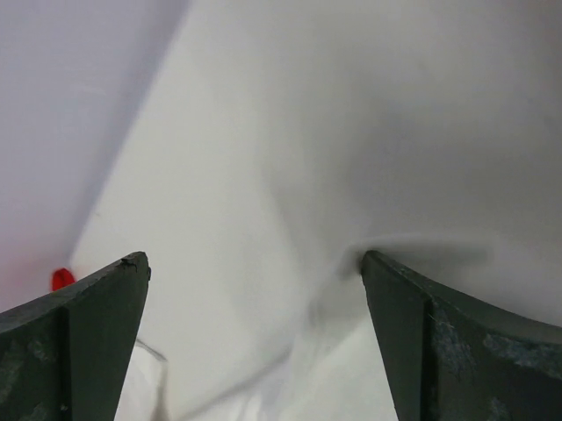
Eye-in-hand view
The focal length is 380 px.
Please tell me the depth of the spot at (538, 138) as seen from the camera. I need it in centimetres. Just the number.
13.7
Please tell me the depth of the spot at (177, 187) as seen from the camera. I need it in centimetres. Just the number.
30.8
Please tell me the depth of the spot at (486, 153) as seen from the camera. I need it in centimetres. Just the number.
14.9
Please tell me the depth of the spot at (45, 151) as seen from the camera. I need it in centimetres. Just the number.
34.1
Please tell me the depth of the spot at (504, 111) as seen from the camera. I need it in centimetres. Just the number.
14.3
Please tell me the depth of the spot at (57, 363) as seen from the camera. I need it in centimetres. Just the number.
8.0
